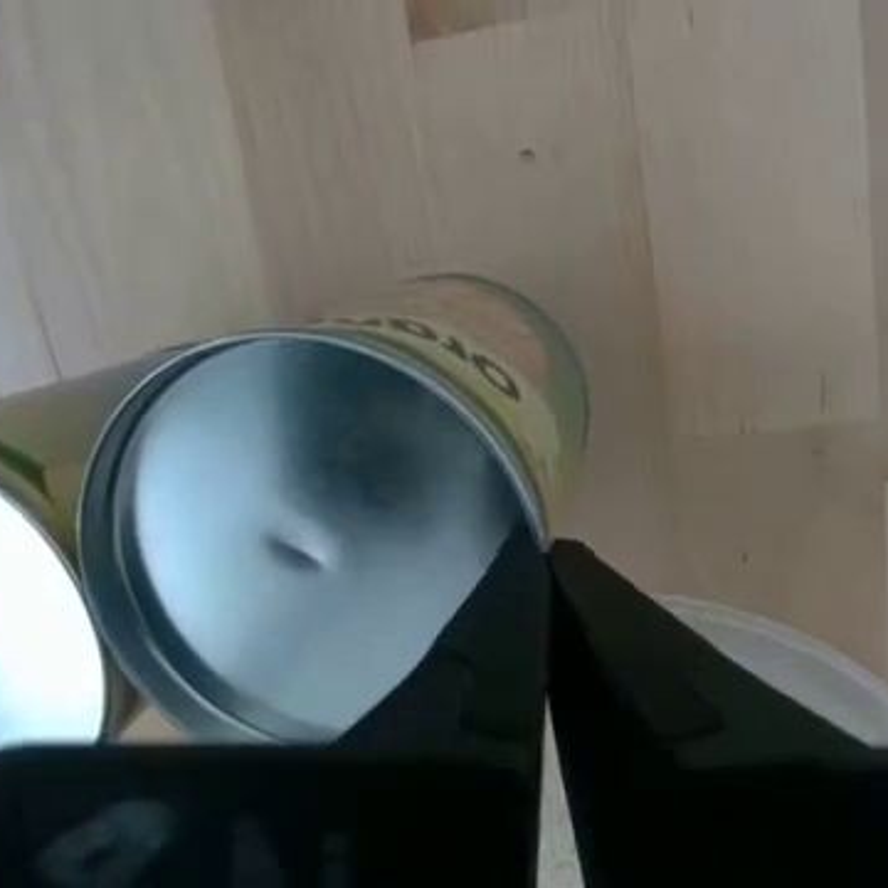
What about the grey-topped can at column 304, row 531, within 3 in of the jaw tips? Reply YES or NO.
YES.
